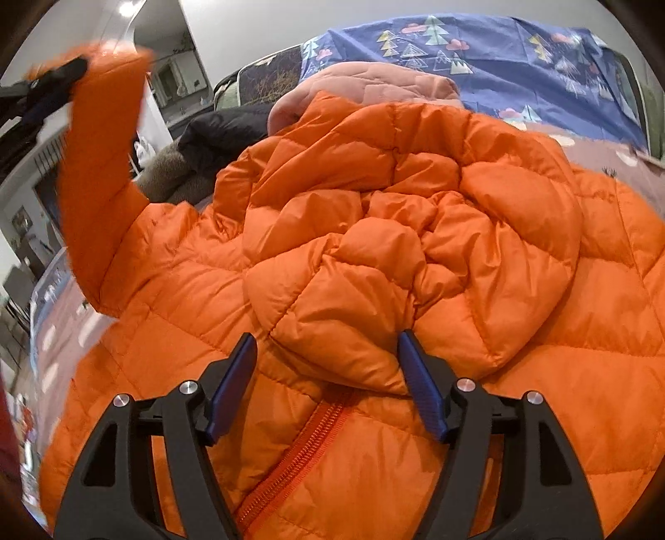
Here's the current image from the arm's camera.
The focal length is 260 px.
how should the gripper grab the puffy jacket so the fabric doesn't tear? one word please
gently
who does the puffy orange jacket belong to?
i can't tell who owns it from the photo.
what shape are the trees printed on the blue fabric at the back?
roughly triangular
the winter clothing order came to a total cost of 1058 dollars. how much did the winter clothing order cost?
1058 dollars
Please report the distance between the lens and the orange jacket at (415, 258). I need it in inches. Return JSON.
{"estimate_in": 4.6}
